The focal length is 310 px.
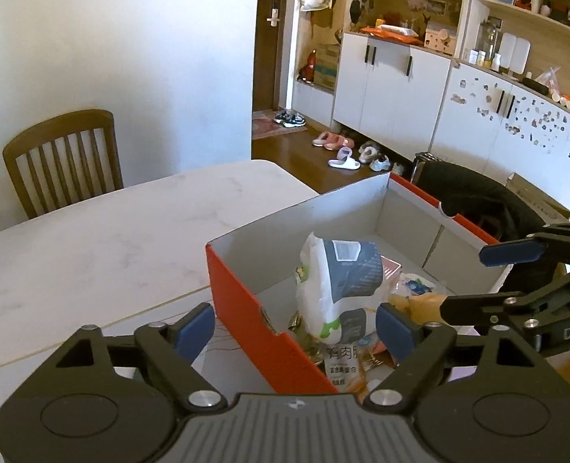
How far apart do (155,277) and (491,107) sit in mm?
1836

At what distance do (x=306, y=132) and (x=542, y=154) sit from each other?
2.01 metres

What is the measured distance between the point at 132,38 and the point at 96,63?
0.15 m

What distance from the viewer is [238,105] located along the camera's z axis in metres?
1.24

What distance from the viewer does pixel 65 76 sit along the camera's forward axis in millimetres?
761

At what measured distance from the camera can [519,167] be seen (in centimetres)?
133.9

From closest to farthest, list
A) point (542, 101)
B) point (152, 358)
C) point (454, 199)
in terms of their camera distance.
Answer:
point (152, 358) < point (454, 199) < point (542, 101)

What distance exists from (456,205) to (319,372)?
0.59 metres

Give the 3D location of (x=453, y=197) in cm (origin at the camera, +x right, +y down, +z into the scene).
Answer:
(38.0, -7.8, 62.1)

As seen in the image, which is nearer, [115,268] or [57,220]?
[115,268]

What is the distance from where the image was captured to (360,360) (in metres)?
0.29

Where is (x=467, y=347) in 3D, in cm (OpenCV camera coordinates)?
(5.6, 3.6, 7.9)

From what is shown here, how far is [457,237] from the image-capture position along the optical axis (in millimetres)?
349

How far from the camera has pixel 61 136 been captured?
842 millimetres

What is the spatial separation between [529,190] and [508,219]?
3.745ft

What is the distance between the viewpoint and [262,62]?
8.936 ft

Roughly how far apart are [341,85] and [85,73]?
6.611 ft

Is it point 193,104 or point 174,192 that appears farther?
point 193,104

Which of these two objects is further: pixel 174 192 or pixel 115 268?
pixel 174 192

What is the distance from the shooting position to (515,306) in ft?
0.39

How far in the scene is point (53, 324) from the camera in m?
0.30

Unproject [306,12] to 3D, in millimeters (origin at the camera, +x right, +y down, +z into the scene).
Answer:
(183, -2086, 2400)

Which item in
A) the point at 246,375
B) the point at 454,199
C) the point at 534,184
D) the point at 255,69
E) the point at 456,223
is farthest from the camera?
the point at 255,69
